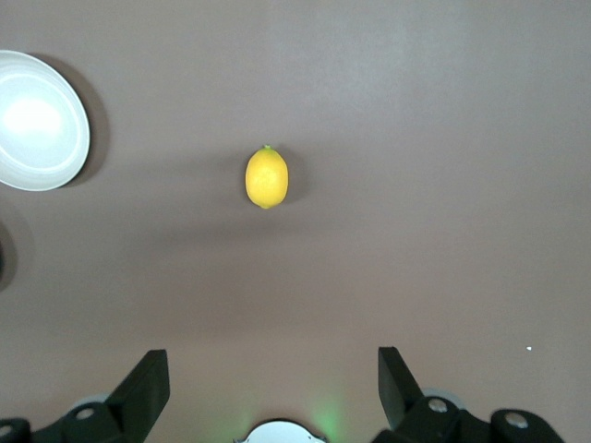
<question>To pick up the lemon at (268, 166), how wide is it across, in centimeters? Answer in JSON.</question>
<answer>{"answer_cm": 5.9}</answer>
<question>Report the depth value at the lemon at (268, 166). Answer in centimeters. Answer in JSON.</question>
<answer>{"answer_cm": 49.6}</answer>
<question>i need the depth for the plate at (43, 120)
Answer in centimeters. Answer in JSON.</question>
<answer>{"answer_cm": 53.2}</answer>
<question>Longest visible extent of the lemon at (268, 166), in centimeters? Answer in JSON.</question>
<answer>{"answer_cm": 9.0}</answer>
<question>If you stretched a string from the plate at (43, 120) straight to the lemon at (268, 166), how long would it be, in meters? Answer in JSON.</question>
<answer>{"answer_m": 0.351}</answer>
